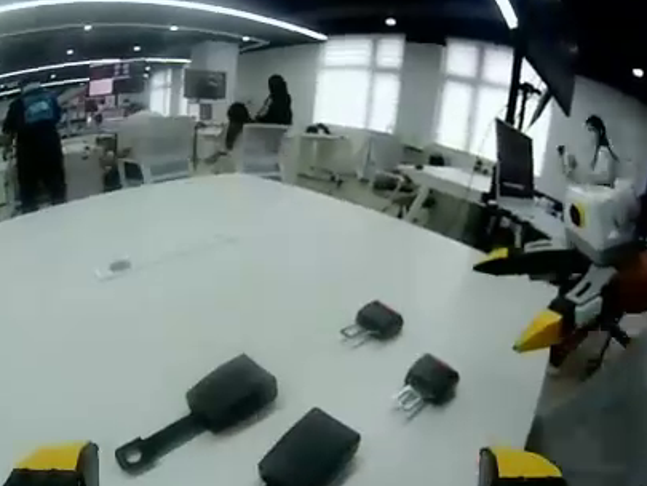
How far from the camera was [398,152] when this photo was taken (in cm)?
396.9

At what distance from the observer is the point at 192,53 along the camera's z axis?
5698mm

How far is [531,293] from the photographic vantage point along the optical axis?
2.062ft

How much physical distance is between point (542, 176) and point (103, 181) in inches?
192.87

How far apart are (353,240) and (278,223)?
0.178m

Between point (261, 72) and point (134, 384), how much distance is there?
703.6cm

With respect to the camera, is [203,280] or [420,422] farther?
[203,280]

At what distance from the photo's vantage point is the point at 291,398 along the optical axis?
0.965 ft

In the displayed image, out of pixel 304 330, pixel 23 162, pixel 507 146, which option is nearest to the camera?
pixel 304 330

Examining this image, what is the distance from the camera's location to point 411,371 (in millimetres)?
327

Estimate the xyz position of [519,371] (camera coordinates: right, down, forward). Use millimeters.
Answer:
(269, 160, 375)

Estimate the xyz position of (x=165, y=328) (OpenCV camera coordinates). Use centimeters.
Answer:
(-18.6, 9.8, 35.8)

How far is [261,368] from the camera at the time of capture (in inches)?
11.29

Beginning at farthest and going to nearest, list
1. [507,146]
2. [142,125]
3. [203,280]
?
[142,125] → [507,146] → [203,280]

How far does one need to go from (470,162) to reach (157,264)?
14.760ft

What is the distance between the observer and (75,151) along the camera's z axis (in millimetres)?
2271

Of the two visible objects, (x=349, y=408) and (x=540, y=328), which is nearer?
(x=540, y=328)

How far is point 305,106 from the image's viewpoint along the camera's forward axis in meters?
5.857

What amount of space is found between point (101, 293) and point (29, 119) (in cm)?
238.2

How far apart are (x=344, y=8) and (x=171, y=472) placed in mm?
5692

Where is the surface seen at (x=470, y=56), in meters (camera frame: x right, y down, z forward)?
(2.191, -2.758, 4.083)

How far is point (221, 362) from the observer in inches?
12.79

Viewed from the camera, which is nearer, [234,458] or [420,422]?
[234,458]
